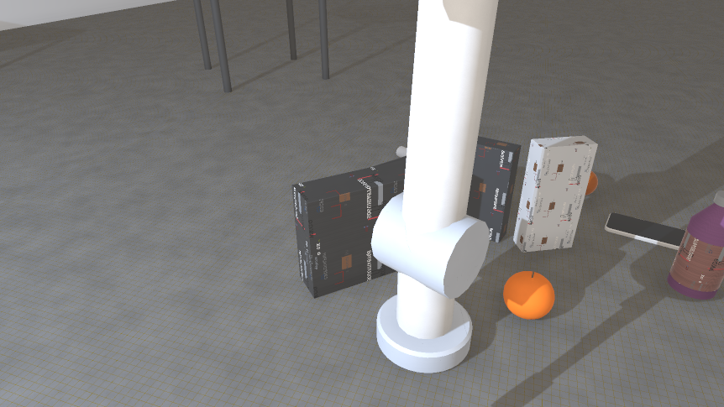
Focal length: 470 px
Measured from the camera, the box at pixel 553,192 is 0.764m away.
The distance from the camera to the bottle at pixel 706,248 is 0.671m.
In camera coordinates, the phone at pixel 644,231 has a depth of 0.857m.
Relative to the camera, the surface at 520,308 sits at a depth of 0.647m.
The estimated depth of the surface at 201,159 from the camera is 1.173m.
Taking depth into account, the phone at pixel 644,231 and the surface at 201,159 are 0.981m apart.
